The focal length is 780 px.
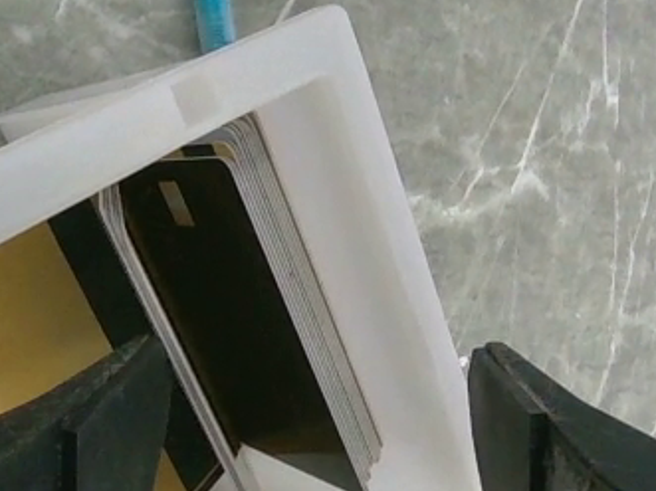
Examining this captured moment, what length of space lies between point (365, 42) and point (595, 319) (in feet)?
0.56

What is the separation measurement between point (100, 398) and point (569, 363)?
0.840 feet

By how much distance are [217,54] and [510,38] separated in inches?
7.60

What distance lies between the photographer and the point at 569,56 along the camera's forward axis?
315mm

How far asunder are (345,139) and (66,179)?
0.182 feet

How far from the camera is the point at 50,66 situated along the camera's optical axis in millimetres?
182

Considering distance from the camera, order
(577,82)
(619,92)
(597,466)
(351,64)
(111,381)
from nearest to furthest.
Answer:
(597,466), (111,381), (351,64), (577,82), (619,92)

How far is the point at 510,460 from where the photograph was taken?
0.11 meters

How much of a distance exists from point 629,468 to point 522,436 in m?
0.03

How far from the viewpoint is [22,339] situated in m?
0.17

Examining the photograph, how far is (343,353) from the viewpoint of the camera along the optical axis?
0.16 m

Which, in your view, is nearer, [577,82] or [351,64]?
[351,64]

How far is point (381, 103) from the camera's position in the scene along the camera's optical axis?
0.25 m

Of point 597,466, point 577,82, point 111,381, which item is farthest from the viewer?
point 577,82

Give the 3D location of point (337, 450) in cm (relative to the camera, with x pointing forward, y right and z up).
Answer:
(16.8, 0.2, -4.4)

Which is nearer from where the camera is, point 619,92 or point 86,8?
point 86,8

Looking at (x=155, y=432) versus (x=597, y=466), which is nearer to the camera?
(x=597, y=466)

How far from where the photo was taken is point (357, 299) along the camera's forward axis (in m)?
0.16

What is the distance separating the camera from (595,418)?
99mm

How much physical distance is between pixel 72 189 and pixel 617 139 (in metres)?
0.29

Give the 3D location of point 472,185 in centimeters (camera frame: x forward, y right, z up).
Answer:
(28.1, 5.2, 2.2)

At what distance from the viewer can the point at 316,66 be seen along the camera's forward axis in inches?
5.41

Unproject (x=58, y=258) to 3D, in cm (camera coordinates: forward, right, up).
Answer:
(17.9, -6.1, -0.3)
